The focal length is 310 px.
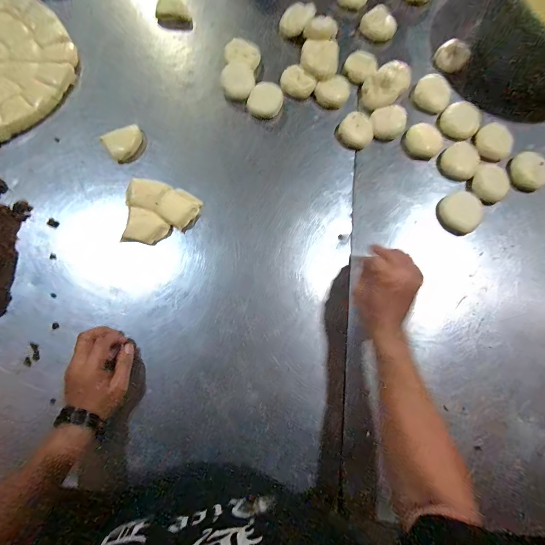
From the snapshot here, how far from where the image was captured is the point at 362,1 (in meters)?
0.61

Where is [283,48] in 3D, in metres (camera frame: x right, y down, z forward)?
(0.020, -0.429, 0.586)

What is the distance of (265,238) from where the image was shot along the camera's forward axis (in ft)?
1.66

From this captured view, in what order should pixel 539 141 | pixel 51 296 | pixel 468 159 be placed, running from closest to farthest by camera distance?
pixel 51 296 < pixel 468 159 < pixel 539 141

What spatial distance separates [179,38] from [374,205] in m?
0.49

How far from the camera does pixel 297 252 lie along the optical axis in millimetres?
501

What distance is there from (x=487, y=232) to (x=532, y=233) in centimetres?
8.0

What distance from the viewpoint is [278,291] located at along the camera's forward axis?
492 mm

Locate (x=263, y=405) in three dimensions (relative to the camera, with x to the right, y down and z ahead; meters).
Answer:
(-0.014, 0.200, 0.458)

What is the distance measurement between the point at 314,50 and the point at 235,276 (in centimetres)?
44.0

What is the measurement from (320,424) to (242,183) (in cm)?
40.2

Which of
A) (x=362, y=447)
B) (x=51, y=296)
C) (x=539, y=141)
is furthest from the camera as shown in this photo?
(x=539, y=141)

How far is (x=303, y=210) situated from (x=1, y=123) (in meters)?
0.55

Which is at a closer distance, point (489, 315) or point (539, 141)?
point (489, 315)

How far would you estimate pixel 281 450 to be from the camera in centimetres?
43.5

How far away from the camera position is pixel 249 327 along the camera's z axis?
49.0cm

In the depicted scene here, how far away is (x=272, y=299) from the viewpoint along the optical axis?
491 mm

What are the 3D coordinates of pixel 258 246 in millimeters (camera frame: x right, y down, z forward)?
(-22, -42, 502)

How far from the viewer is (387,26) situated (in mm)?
594

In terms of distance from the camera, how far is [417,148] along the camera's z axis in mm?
540

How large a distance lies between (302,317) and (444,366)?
234mm

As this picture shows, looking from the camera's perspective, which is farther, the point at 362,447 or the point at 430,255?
the point at 430,255
